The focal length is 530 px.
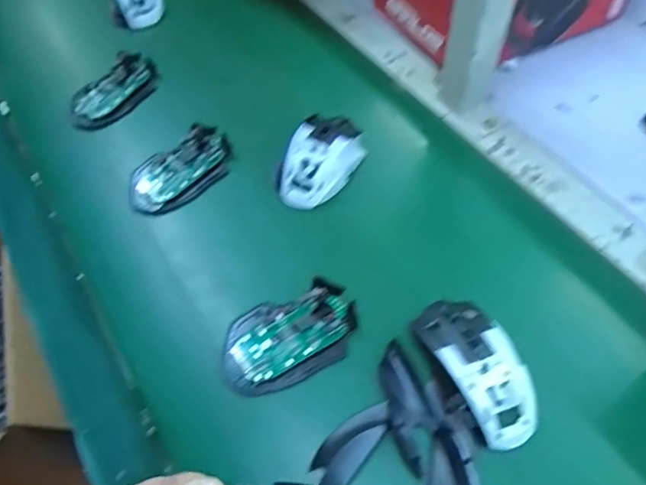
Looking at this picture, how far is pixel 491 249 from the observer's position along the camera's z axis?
1.975 feet

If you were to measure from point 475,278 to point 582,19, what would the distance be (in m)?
0.328

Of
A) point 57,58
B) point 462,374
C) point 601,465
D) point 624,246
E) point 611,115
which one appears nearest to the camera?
point 462,374

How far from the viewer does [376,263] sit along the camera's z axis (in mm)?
626

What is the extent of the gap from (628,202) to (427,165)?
207 millimetres

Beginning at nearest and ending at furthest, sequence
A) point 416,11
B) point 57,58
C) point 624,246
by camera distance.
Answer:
point 624,246 < point 416,11 < point 57,58

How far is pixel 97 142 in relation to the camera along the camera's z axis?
61.4cm

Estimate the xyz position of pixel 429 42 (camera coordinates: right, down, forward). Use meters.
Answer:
(0.120, -0.226, 0.611)

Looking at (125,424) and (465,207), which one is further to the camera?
(465,207)

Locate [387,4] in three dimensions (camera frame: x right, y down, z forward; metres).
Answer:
(0.078, -0.290, 0.656)

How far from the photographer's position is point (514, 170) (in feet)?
1.782

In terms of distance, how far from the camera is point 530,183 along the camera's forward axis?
532 millimetres

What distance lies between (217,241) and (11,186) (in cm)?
24.8

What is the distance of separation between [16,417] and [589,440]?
1.847 ft

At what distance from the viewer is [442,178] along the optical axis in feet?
2.051

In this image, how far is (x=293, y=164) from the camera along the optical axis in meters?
0.524

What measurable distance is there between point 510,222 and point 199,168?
1.118 ft

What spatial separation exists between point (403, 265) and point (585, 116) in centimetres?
24.8

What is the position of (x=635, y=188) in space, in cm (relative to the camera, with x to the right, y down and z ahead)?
(29.8, -5.1, 52.5)

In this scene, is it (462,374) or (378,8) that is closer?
(462,374)

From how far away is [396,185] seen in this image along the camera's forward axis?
2.092 feet

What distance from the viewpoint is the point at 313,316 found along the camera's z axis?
17.85 inches

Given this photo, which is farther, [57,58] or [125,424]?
[57,58]
